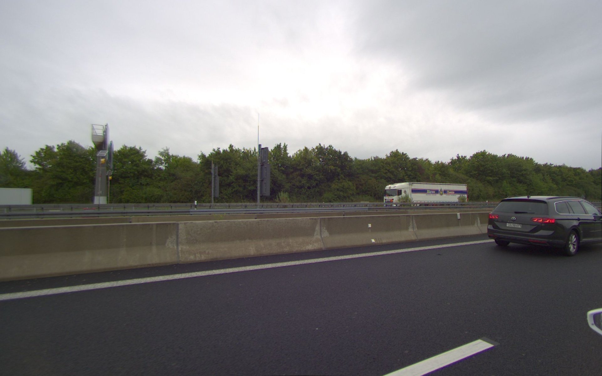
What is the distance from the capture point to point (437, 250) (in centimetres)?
795

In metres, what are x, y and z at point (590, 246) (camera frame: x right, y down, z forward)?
(8.16, 1.54, 8.77)

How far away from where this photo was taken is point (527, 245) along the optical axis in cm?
715

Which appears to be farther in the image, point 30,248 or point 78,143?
point 78,143

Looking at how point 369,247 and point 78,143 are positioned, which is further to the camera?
point 78,143

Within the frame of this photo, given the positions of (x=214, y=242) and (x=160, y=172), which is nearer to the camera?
(x=214, y=242)

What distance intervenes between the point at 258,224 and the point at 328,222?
1969 millimetres

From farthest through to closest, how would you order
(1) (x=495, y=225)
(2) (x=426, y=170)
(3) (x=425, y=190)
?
(2) (x=426, y=170) > (3) (x=425, y=190) > (1) (x=495, y=225)

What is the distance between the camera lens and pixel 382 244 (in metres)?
8.37

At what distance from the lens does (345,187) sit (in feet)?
213

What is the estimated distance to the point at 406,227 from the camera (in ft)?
31.9

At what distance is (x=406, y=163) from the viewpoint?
240ft

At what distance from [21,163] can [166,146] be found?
76.4 feet

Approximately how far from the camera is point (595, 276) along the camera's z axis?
5.64 metres

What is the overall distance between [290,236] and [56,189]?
60.0 metres

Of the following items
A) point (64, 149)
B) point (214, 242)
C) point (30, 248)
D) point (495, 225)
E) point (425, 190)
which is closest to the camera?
point (30, 248)

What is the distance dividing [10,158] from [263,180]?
175ft

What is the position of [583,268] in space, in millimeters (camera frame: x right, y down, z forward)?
(5574, 1486, 6135)

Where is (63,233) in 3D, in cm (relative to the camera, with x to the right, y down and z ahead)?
(-419, 73, 540)

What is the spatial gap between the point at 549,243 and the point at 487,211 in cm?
144

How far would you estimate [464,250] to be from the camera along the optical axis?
783cm

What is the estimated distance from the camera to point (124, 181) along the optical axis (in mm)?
53893

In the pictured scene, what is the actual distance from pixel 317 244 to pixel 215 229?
8.35 ft
